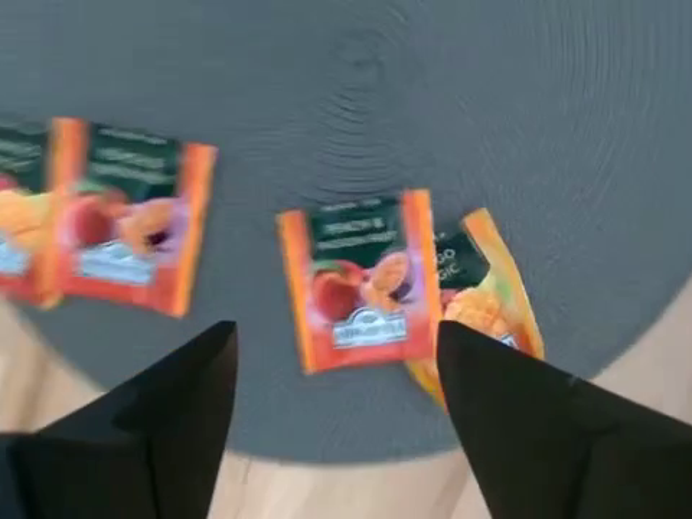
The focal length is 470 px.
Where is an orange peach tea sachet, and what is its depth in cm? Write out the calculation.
Pixel: (356, 244)
Edges: (352, 203), (374, 363)
Size in the image = sqrt((374 - 352)^2 + (363 - 203)^2) = 162 px
True size: about 7.5 cm
Distance from the camera = focal length * true size / size in the image = 470 * 7.5 / 162 = 21.8 cm
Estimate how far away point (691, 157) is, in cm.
21.9
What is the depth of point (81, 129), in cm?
19.8
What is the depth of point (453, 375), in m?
0.095
